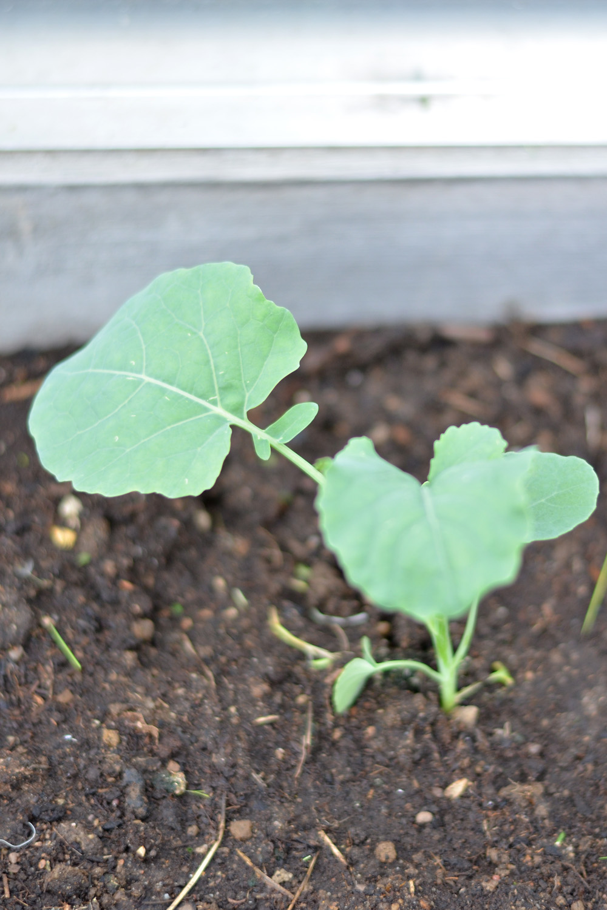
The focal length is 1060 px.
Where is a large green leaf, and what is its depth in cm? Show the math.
Location: (166, 385)
Opposite edges: (54, 472), (272, 303)
Apparent span = √((272 − 54)² + (472 − 303)²) = 276 px
Physical span ≈ 6.7 cm
Depth = focal length × physical span / apparent span = 1060 × 6.7 / 276 = 25.7 cm
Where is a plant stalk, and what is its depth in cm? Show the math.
Location: (450, 657)
Opposite edges: (447, 711), (475, 600)
Apparent span = √((475 − 447)² + (711 − 600)²) = 114 px
Physical span ≈ 2.8 cm
Depth = focal length × physical span / apparent span = 1060 × 2.8 / 114 = 26.0 cm
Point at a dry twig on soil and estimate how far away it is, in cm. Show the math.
Location: (306, 741)
Opposite edges: (296, 780), (311, 702)
Apparent span = √((311 − 296)² + (780 − 702)²) = 79 px
Physical span ≈ 2.0 cm
Depth = focal length × physical span / apparent span = 1060 × 2.0 / 79 = 26.8 cm
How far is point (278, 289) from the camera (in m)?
0.359
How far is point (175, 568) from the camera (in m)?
0.305
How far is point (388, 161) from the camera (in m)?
0.323
